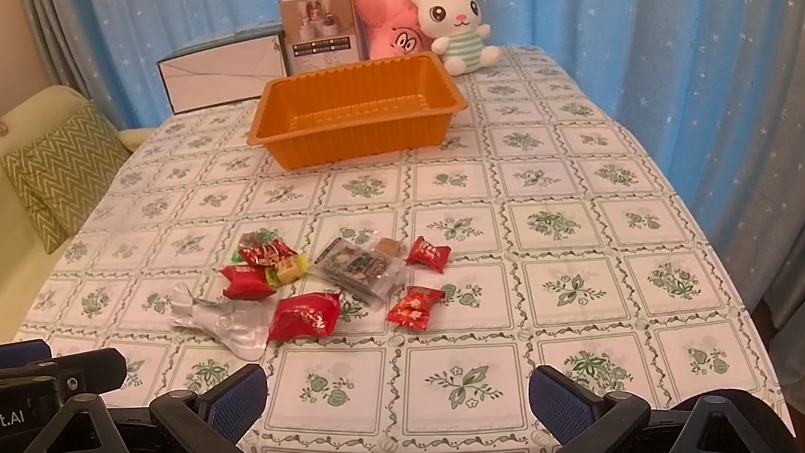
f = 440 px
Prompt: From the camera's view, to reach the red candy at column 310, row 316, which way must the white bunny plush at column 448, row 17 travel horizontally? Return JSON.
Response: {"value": "left"}

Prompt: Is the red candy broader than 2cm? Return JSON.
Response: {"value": true}

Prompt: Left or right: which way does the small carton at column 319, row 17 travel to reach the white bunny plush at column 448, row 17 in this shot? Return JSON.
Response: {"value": "right"}

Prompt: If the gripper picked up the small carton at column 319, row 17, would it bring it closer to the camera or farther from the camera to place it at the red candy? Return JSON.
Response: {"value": "closer"}

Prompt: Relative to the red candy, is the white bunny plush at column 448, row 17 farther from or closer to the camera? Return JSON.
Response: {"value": "farther"}

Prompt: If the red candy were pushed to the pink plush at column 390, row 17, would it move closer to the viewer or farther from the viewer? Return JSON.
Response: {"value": "farther"}

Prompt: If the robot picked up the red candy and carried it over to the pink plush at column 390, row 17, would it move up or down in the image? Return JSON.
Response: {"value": "up"}

